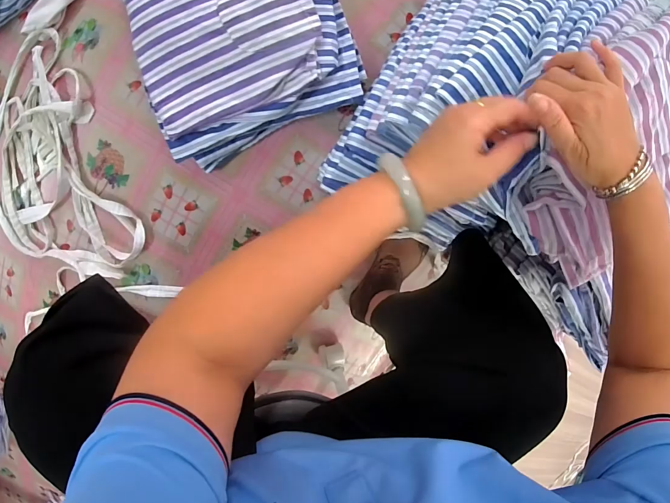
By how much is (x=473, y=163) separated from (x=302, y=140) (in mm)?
366

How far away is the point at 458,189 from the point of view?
10.33 inches

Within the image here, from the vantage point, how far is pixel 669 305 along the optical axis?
217 mm

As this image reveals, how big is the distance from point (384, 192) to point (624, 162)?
194 millimetres

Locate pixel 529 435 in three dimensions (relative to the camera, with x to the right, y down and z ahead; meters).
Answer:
(0.185, 0.183, 0.300)

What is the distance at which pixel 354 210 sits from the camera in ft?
0.877

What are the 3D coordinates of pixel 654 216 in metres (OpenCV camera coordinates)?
(0.259, -0.034, 0.225)

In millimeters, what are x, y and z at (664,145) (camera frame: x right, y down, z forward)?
(358, -129, 284)

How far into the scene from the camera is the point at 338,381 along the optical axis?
66.8 cm

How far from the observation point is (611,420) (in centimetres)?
23.3

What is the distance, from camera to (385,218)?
272mm

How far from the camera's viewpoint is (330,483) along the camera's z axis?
0.208 meters

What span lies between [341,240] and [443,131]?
0.112m

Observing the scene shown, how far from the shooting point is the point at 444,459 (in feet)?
0.736

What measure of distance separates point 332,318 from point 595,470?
0.547 m

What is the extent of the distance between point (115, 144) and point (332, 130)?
1.152ft

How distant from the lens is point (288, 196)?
0.598 metres
